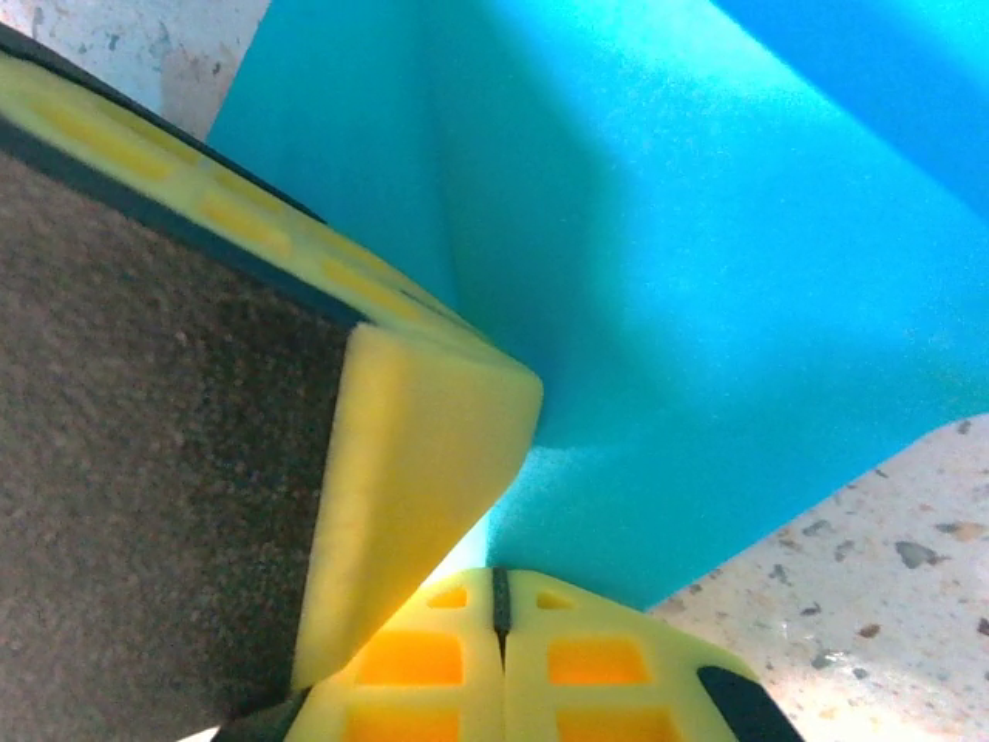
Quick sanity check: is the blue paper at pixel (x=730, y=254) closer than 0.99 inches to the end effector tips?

no

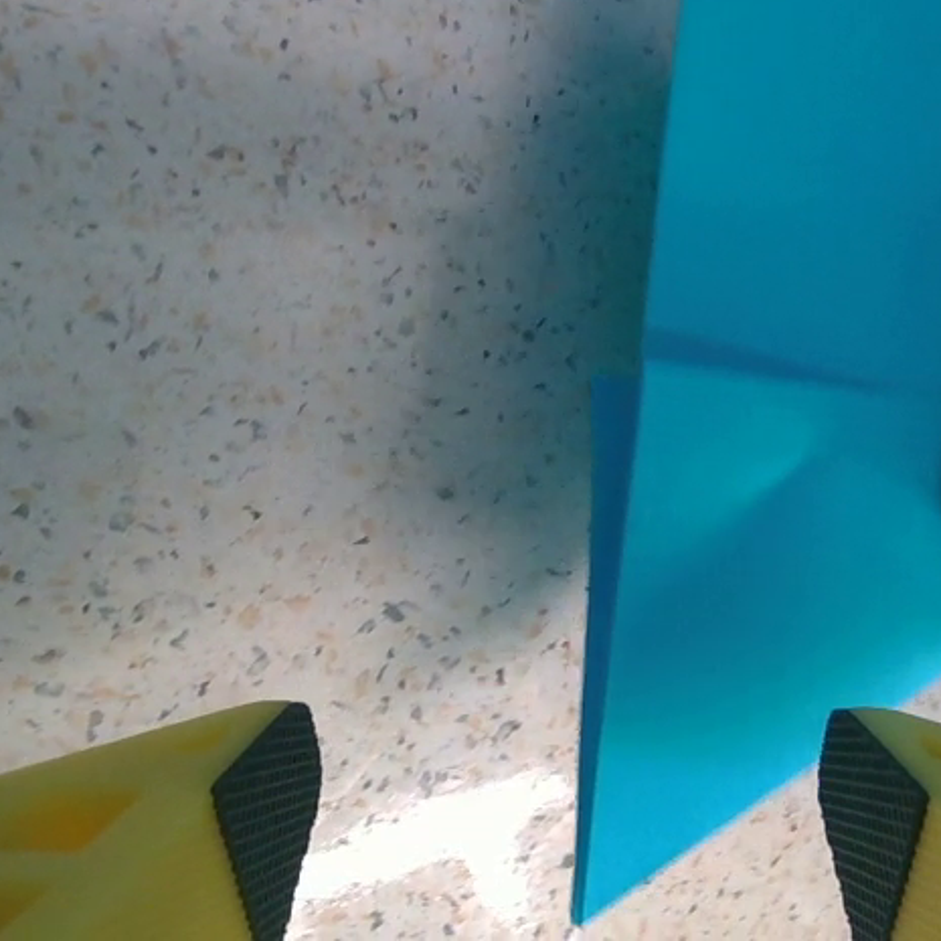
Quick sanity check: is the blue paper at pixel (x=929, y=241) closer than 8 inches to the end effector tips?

yes

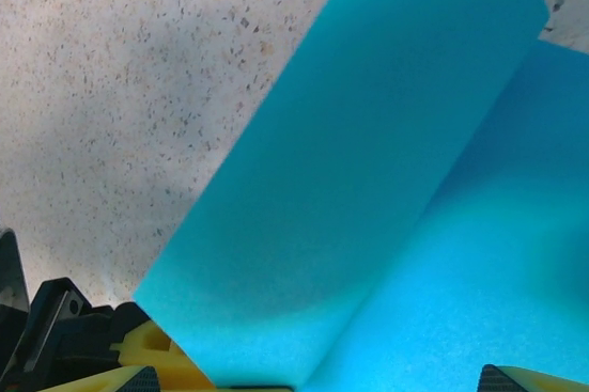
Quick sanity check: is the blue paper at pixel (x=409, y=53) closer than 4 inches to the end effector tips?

yes

